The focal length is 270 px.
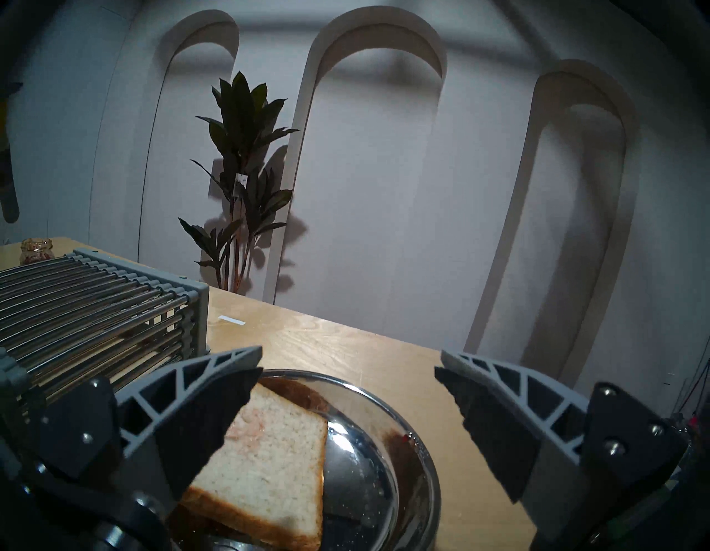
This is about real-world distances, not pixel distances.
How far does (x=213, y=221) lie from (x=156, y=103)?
1192 millimetres

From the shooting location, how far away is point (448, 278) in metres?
1.522

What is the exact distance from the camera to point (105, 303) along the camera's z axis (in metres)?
0.210

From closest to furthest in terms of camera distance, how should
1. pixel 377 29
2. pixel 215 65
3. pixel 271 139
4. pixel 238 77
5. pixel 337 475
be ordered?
pixel 337 475 → pixel 238 77 → pixel 271 139 → pixel 377 29 → pixel 215 65

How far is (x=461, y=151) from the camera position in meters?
1.392

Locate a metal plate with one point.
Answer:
(423, 442)

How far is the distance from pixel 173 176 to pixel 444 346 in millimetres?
2264

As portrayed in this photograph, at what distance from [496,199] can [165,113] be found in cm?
242.2

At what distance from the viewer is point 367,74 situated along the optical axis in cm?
156.6

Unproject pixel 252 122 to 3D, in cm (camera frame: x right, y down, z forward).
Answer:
(-50.9, -78.9, 131.0)

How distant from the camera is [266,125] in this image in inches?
54.84

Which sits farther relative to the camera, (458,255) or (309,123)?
(309,123)

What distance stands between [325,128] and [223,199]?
2.616ft

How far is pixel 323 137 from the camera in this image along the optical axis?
168.4cm

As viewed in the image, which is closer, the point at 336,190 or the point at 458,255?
the point at 458,255

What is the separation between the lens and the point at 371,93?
1584mm

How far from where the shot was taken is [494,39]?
1.241 meters

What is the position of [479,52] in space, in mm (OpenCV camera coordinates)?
(709, -1242, 1272)
